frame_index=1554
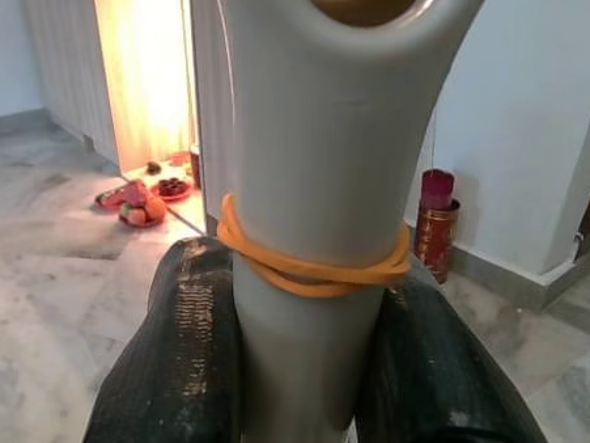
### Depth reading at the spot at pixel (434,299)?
Approximately 83 mm.

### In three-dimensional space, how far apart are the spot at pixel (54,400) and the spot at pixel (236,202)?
About 1210 mm.

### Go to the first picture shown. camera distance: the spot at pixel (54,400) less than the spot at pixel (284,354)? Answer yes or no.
No

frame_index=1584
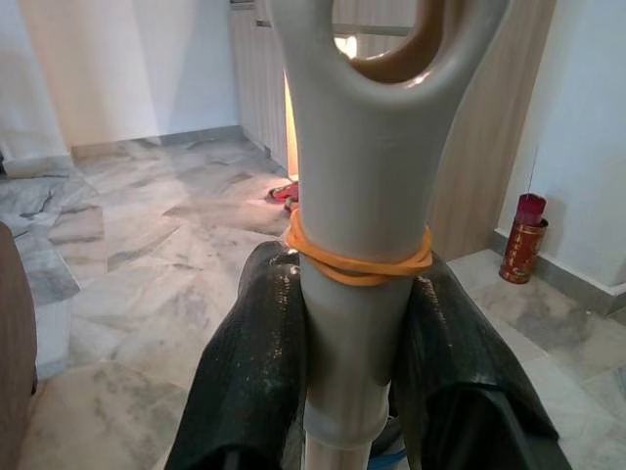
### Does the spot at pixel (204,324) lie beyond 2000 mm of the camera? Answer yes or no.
No

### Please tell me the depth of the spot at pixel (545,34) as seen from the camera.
Its depth is about 1197 mm.

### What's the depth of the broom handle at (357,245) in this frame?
About 60 mm.

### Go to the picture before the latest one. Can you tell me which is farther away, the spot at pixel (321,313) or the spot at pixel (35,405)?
The spot at pixel (35,405) is further away.

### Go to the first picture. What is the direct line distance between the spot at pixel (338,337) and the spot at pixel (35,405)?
Somewhere around 1215 mm.

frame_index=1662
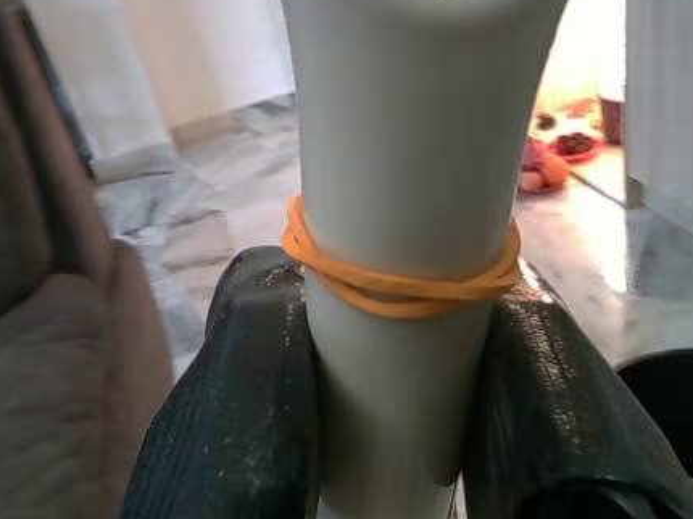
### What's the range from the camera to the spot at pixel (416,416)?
About 74 mm.

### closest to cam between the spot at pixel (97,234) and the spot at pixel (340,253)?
The spot at pixel (340,253).

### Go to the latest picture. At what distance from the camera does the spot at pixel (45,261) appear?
Depth: 835 mm.

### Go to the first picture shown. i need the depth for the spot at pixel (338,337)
68 mm from the camera.

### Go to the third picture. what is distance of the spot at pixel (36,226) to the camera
Depth: 836 mm.

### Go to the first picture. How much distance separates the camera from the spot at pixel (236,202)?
Looks like 65 mm.

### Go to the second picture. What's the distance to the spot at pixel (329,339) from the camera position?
The camera is 73 mm from the spot at pixel (329,339).

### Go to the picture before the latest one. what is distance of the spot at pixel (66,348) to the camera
That's 1136 mm.

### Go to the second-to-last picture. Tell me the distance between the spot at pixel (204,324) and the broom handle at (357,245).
It comes to 1246 mm.

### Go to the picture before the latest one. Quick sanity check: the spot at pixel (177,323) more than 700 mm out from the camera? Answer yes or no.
Yes

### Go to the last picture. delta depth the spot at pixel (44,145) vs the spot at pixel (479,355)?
The spot at pixel (44,145) is farther by 793 mm.

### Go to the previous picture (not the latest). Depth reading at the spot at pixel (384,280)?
It's roughly 63 mm from the lens.

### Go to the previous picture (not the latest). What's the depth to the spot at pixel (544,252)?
It's about 1405 mm away.

